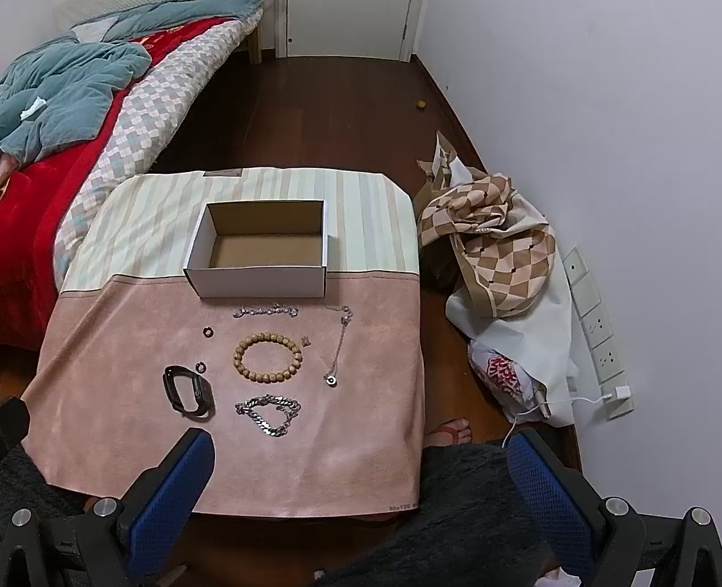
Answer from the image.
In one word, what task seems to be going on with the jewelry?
Packing
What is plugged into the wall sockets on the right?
A white charger with a cable
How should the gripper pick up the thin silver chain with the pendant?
Pinch it gently and lift it slowly so the chain doesn't tangle or snap.
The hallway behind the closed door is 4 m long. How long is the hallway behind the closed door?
4 m
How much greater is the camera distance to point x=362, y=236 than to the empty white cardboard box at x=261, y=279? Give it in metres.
0.112 metres.
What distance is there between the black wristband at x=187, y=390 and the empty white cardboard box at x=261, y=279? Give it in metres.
0.170 metres.
